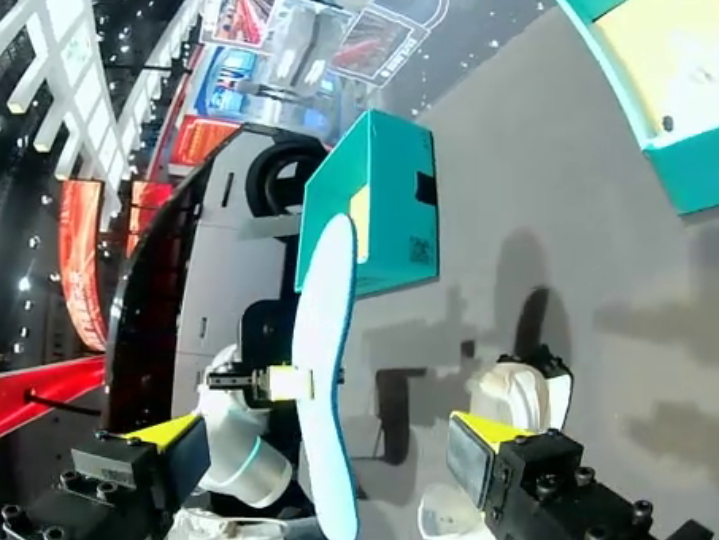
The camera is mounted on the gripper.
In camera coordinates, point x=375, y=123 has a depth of 564mm.
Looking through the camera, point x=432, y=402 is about 516mm away.
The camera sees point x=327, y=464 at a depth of 212mm.
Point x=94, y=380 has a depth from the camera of 4757mm.
